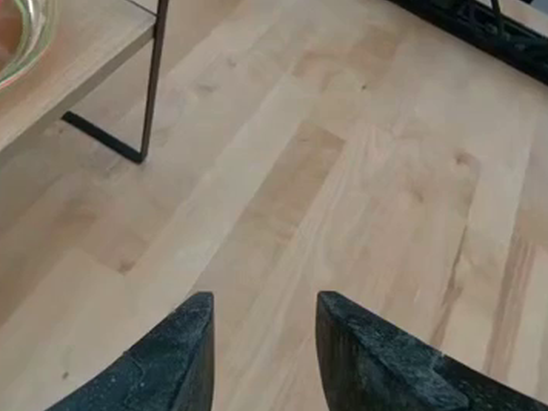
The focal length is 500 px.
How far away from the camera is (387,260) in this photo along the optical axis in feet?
1.478

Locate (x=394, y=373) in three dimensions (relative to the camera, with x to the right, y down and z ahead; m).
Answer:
(0.017, 0.024, 0.071)

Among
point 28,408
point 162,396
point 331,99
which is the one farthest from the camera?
point 331,99

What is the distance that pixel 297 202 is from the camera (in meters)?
0.457

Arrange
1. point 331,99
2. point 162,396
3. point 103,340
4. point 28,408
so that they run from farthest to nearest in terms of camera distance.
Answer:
point 331,99 > point 103,340 > point 28,408 > point 162,396

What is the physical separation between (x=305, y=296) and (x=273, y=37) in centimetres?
32.0

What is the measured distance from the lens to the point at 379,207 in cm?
48.4

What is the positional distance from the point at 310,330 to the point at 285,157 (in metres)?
0.172

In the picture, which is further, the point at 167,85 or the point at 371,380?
the point at 167,85

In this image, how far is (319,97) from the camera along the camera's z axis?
54.7cm

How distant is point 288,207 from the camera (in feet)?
1.480

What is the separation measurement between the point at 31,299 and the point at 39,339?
30mm

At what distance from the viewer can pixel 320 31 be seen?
614mm

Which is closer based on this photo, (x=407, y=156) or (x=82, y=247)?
(x=82, y=247)

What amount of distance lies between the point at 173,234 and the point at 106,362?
0.115 metres

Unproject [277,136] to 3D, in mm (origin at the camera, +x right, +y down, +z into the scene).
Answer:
(2, -67, 496)

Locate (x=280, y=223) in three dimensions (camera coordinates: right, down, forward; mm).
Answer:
(5, 16, 437)

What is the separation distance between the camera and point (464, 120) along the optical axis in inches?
23.53

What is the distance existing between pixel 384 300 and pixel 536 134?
338 millimetres

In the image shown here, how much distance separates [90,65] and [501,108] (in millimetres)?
519

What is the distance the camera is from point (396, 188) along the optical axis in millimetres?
504

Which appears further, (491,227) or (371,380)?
(491,227)

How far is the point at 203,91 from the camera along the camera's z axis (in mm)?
500
